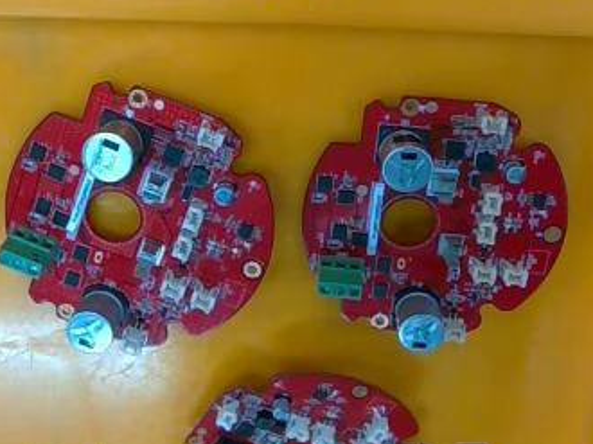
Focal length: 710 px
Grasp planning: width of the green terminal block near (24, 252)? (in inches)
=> ~0.7 in
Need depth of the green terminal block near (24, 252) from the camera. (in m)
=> ~0.237 m
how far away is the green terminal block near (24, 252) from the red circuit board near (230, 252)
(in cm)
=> ~7.0 cm
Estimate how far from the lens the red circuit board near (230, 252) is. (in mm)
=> ~239 mm
